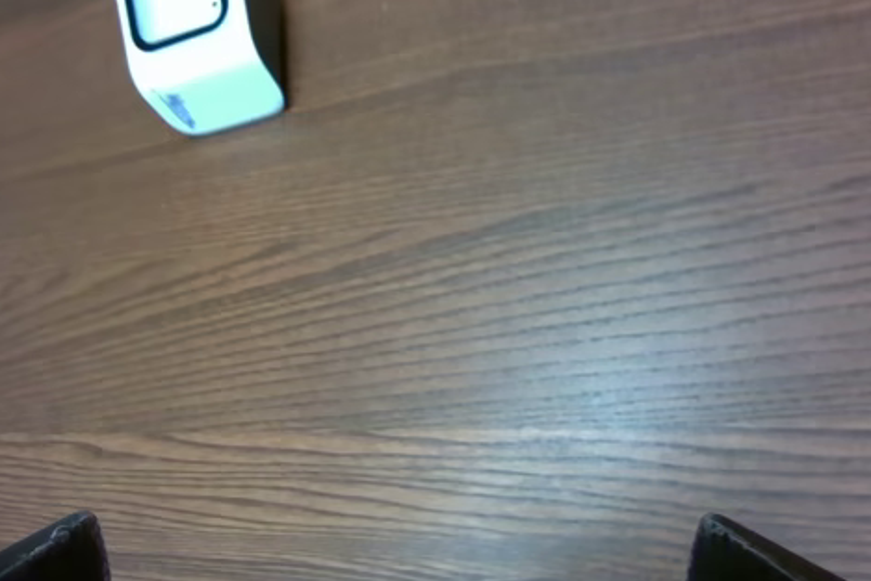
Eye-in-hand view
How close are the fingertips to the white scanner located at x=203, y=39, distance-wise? Roughly 35.9 cm.
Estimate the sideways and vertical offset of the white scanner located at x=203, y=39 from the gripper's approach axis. 11.8 cm to the left / 7.8 cm up.
